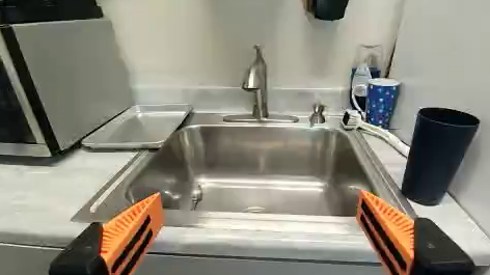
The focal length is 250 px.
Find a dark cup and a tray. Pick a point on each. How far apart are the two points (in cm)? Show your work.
Dark cup: pixel (445, 132), depth ≈ 39.2 cm
Tray: pixel (142, 127), depth ≈ 80.2 cm
Difference across the image ≈ 67.4 cm
Depth difference = 80.2 − 39.2 = 41.0 cm
Straight-line distance = √(difference across the image² + depth difference²) = √(67.4² + 41.0²) = 78.9 cm
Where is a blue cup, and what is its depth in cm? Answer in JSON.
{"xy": [383, 89], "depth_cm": 70.7}
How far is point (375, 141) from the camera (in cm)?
70.1
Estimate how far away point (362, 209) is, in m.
0.169
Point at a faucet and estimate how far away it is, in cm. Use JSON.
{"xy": [253, 82], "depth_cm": 59.3}
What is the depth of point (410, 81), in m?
0.669
